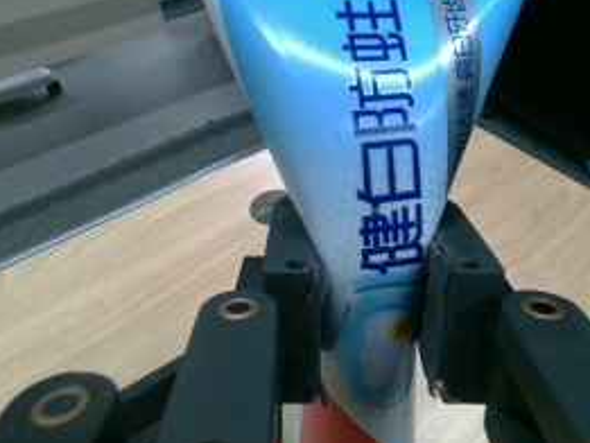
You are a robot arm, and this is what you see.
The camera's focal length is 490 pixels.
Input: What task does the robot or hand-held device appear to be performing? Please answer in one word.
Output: Grasping
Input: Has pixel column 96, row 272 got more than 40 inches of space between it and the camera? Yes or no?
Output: No
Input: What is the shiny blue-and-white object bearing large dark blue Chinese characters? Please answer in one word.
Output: Toothpaste
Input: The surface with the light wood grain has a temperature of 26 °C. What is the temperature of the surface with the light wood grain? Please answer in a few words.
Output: 26 °C
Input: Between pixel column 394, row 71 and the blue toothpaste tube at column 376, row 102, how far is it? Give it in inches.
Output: 0.2 inches
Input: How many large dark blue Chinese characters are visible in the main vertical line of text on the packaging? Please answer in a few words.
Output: Four characters
